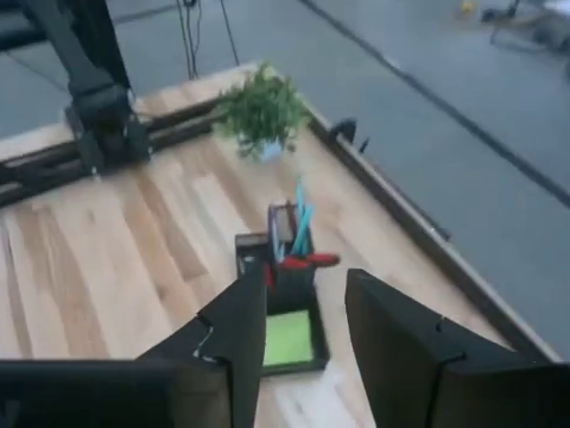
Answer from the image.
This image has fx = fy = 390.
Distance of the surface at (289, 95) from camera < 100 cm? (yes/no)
yes
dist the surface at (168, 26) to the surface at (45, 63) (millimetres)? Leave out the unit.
817
